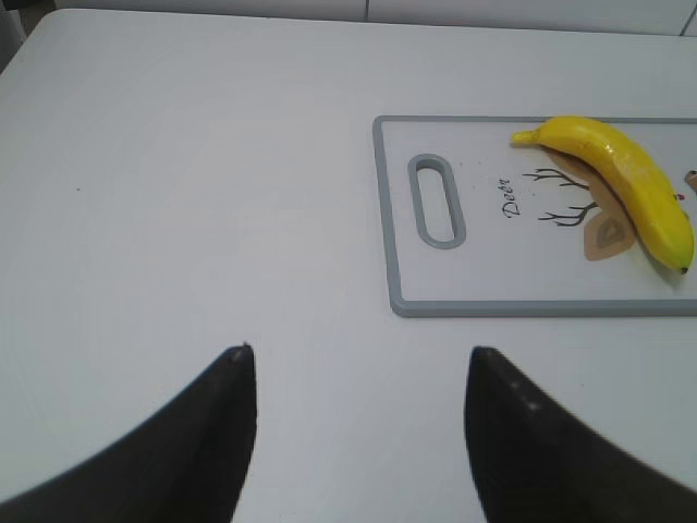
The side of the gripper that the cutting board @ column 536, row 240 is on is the right.
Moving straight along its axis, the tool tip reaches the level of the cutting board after 30.9 centimeters.
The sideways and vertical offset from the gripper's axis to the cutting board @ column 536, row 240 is 14.6 centimeters to the right and 7.5 centimeters down.
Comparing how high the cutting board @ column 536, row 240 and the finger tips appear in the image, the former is higher.
